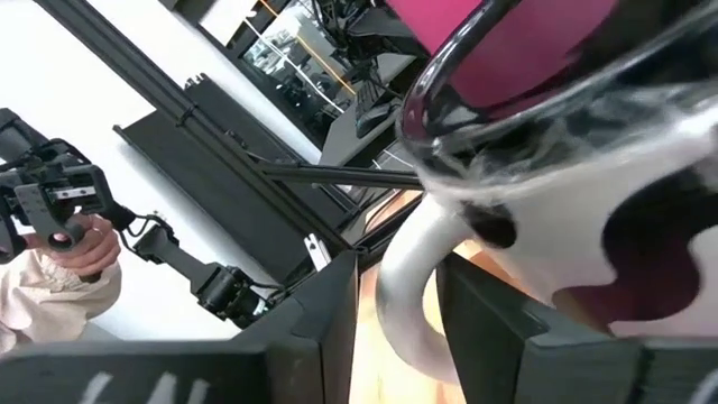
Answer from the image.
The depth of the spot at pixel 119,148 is 2629 millimetres.
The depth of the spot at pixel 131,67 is 458 millimetres.
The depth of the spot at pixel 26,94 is 2383 millimetres.
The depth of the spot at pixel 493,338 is 69 millimetres.
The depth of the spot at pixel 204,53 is 3108 millimetres.
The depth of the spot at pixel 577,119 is 62 millimetres.
